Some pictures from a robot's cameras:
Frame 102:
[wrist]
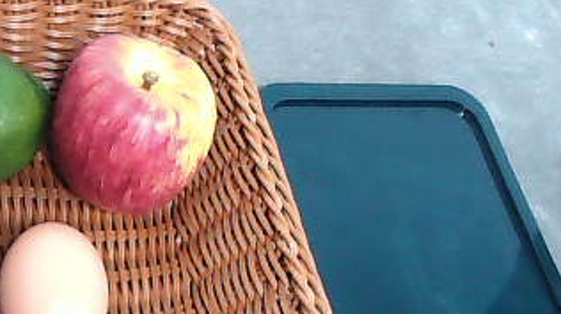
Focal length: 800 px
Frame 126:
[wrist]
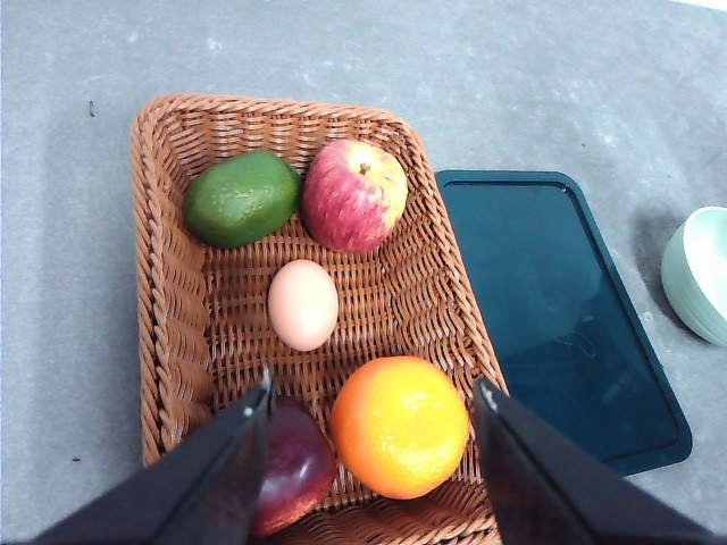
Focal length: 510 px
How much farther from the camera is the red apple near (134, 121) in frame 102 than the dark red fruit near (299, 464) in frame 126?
3.0 inches.
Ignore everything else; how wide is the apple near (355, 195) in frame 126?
2.7 inches.
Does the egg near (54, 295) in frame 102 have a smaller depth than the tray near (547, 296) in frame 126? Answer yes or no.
Yes.
